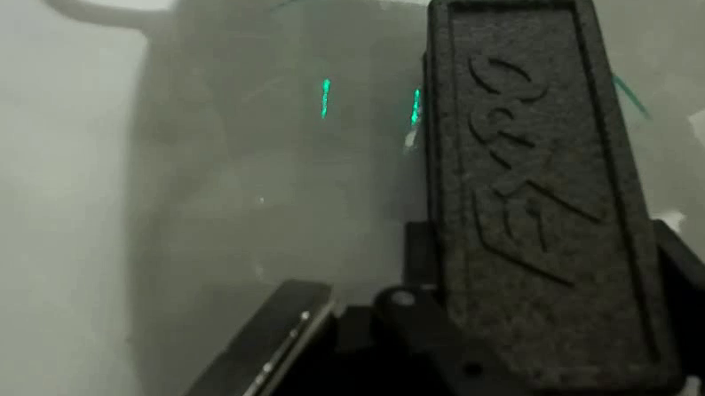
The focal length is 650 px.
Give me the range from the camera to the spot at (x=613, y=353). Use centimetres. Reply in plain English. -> Around 12.7 cm.
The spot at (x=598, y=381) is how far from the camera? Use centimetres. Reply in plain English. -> Roughly 12.4 cm from the viewpoint.
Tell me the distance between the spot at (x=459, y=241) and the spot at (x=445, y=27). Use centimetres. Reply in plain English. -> approx 6.6 cm
